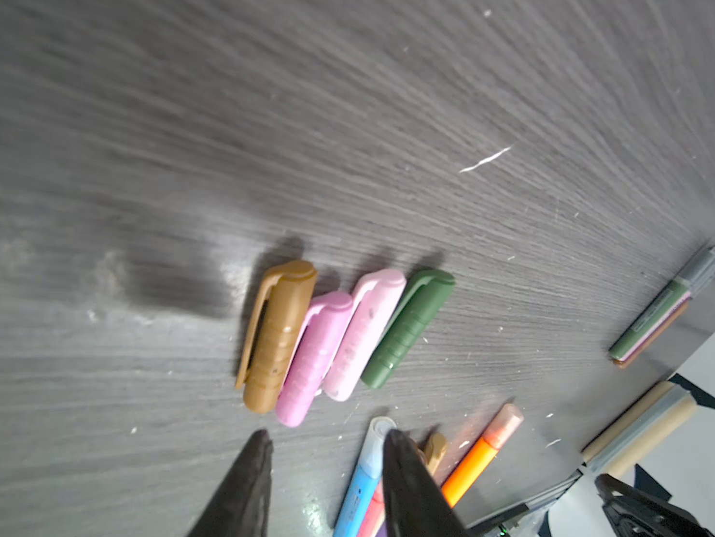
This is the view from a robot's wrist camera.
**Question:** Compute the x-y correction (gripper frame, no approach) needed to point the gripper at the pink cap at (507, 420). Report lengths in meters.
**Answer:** Right by 0.15 meters, then down by 0.13 meters

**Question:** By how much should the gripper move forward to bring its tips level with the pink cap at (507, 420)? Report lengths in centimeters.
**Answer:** 12 centimeters

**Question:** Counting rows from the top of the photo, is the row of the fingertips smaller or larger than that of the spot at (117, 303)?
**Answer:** Larger

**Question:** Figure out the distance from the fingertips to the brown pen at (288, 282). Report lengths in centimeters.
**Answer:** 5 centimeters

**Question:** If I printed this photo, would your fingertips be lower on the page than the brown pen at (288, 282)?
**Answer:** Yes

